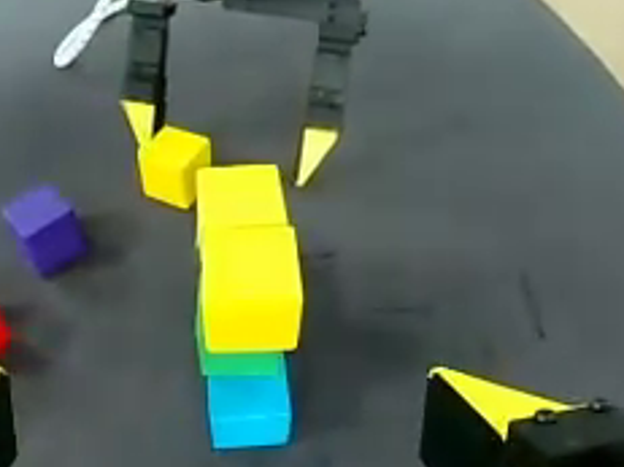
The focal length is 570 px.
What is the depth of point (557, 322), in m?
0.248
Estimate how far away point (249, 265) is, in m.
0.174
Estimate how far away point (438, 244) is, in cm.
29.4
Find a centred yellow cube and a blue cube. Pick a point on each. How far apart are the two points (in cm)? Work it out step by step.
Centred yellow cube: at (249, 292), depth ≈ 16.7 cm
Blue cube: at (44, 222), depth ≈ 27.3 cm
Gap across the image ≈ 10.0 cm
Depth gap = 27.3 - 16.7 = 10.6 cm
Straight-line distance = √(gap across the image² + depth gap²) = √(10.0² + 10.6²) = 14.6 cm
